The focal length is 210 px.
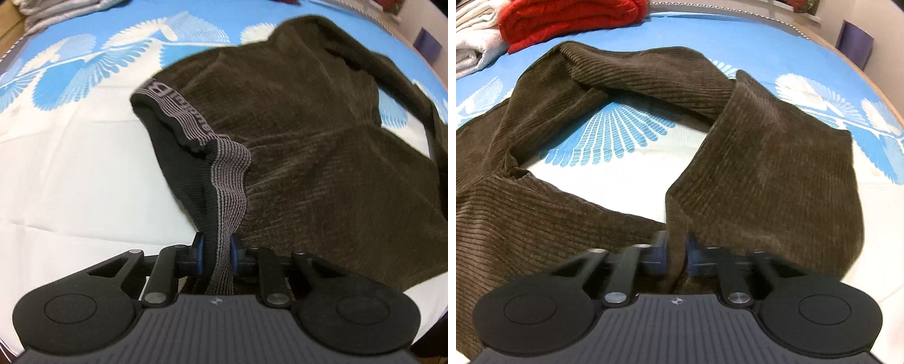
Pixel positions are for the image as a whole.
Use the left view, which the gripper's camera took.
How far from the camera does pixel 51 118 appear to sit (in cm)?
24.8

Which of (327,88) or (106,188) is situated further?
(327,88)

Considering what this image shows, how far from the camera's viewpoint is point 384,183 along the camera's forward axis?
218 millimetres

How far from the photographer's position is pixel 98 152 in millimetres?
227

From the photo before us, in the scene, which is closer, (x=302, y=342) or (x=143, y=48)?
(x=302, y=342)

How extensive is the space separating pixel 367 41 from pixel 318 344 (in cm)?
93.9

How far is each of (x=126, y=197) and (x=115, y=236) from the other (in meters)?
0.043

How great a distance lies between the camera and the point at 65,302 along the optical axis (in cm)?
4.6

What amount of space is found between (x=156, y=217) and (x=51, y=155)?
19.2cm

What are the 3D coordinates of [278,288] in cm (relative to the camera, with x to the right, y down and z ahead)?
(2.1, 3.6, 6.5)

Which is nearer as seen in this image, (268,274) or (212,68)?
(268,274)

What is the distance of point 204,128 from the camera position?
0.195 metres

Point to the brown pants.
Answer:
(321, 156)

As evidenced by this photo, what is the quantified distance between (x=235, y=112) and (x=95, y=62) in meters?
0.318

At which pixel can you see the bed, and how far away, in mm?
[70,182], 209 mm

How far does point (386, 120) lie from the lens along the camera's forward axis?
0.307 metres

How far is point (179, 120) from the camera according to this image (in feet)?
0.634

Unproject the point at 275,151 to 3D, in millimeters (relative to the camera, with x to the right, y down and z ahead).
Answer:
(61, -39, 217)

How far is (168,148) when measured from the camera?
0.199 meters
